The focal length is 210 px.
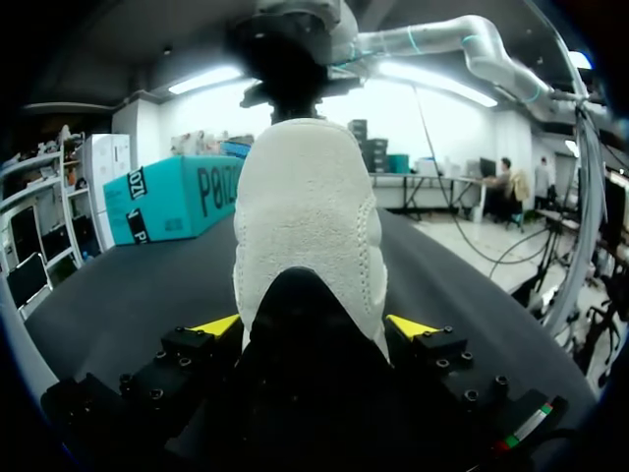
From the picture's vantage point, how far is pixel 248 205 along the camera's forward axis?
9.4cm

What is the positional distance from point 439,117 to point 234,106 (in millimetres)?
3414

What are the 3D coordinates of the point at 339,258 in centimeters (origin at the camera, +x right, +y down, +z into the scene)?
(1.0, 0.7, 8.7)

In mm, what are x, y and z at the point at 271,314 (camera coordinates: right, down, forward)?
(-17, 28, 77)

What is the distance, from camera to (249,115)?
104.20 inches

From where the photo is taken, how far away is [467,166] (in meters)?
2.929

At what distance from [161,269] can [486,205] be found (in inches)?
170.86

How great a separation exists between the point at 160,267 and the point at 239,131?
3.169 metres

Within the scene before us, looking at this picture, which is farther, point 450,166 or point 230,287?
point 450,166

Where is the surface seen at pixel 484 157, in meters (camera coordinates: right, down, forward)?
(3.372, -1.667, 2.873)

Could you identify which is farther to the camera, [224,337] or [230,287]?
[230,287]

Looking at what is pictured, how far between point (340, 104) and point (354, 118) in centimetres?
29.6

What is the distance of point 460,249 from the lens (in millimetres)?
1937

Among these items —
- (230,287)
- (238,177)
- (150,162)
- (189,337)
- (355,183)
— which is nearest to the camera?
(189,337)

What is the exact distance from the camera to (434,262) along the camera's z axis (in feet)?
0.698

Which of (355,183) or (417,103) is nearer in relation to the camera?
(355,183)

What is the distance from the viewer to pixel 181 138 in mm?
2648

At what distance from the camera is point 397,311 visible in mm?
144

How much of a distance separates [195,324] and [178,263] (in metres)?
0.151

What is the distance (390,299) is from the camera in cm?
16.0

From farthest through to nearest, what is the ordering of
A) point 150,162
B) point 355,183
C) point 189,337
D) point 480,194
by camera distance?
1. point 480,194
2. point 150,162
3. point 355,183
4. point 189,337

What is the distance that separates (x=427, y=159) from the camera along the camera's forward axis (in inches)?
106.37

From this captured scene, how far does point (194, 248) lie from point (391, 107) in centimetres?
339.3
